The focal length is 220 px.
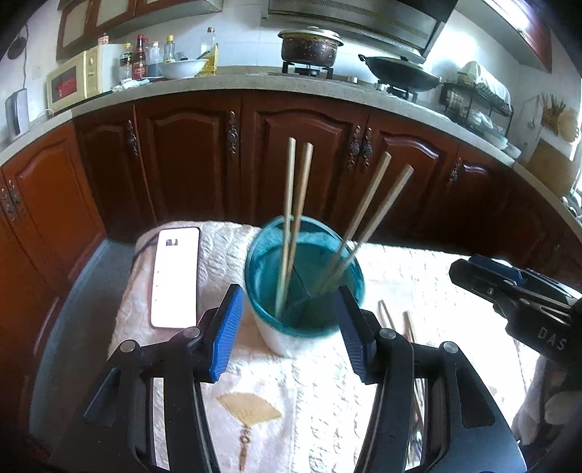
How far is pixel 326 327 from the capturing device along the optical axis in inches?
7.35

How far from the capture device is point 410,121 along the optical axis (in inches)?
22.97

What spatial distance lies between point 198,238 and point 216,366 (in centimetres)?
28.5

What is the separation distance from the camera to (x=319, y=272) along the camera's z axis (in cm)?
25.7

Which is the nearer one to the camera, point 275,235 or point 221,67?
point 275,235

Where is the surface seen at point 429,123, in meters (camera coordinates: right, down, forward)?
(0.469, -0.381, 0.563)

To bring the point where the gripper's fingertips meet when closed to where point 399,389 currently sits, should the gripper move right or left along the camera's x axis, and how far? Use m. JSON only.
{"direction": "right", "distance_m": 0.033}

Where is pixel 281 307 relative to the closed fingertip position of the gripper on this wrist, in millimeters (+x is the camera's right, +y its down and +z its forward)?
(-7, 43, 115)

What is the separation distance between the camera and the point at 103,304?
73.4 cm

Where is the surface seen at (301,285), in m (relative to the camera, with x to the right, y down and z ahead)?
(0.016, 0.055, 0.257)

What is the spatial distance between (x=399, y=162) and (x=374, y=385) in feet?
2.324

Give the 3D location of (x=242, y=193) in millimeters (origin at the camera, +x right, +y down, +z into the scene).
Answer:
(-166, -164, 800)

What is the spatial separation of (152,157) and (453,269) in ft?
2.951

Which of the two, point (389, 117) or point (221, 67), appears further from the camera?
point (221, 67)

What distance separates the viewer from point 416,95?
2.429 feet

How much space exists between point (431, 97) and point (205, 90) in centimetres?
123.2

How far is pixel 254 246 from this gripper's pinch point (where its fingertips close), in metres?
0.094

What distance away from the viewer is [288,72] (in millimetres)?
728

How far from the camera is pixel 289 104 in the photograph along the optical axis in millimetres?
588

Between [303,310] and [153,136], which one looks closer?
[303,310]

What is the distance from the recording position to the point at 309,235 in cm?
25.0

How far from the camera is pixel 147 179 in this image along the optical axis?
2.460 feet

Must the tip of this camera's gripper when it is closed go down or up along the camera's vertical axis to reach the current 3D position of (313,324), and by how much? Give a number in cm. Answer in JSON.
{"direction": "down", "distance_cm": 4.9}

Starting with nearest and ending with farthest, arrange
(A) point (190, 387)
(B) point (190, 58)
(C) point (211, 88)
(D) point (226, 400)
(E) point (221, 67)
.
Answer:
(A) point (190, 387) → (D) point (226, 400) → (C) point (211, 88) → (B) point (190, 58) → (E) point (221, 67)

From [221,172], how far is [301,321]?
665 millimetres

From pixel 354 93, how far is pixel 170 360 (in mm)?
705

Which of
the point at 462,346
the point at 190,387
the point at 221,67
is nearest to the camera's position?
the point at 190,387
